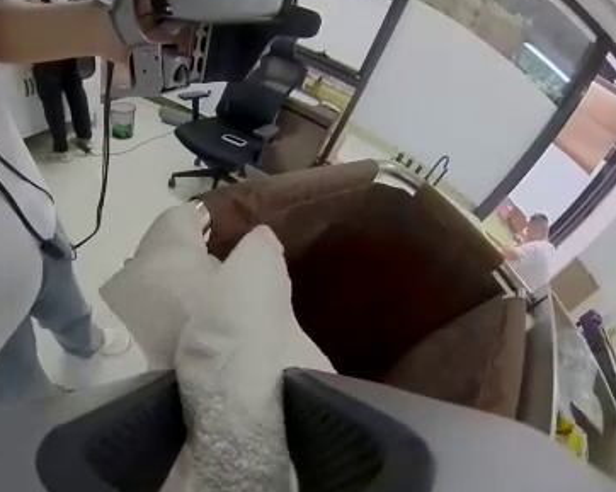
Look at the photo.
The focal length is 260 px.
| closest to lens, point (x=433, y=65) or point (x=160, y=193) | point (x=160, y=193) |
| point (x=254, y=108) distance from viewpoint (m) | 1.69 |
| viewer distance to point (x=123, y=201) (m) | 1.52 |
| point (x=9, y=102) camera depth (m) | 0.99 |
| point (x=160, y=193) to point (x=433, y=65) straight line (m) | 2.62 |
| point (x=256, y=152) camera range (m) | 1.63 |
